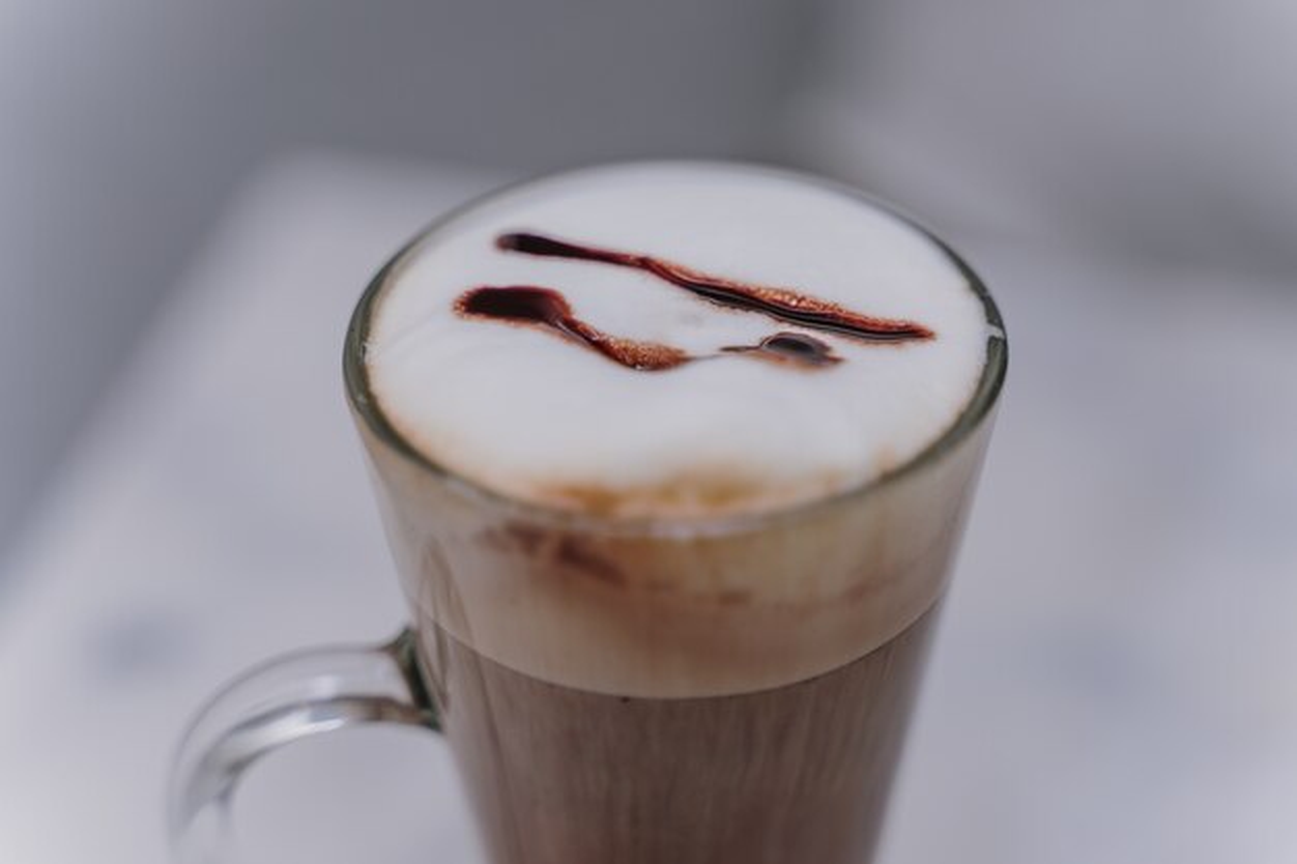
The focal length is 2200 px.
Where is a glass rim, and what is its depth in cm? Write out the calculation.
Position in the image: (666, 527)
Endpoints: (349, 384), (1001, 384)
Size in the image = 1001 - 349 = 652 px
Physical size ~ 7.8 cm
Distance from the camera = focal length * physical size / size in the image = 2200 * 7.8 / 652 = 26.3 cm
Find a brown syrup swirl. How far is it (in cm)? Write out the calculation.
Position in the image: (732, 291)
Endpoints: (500, 237), (931, 336)
Size in the image = sqrt((931 - 500)**2 + (336 - 237)**2) = 442 px
Physical size ~ 5.5 cm
Distance from the camera = focal length * physical size / size in the image = 2200 * 5.5 / 442 = 27.4 cm
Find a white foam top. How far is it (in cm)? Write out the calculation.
Position in the image: (695, 405)
Endpoints: (365, 355), (987, 336)
Size in the image = sqrt((987 - 365)**2 + (355 - 336)**2) = 622 px
Physical size ~ 7.5 cm
Distance from the camera = focal length * physical size / size in the image = 2200 * 7.5 / 622 = 26.5 cm
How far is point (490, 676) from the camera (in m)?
0.271
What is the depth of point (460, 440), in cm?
25.5
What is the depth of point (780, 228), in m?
0.292
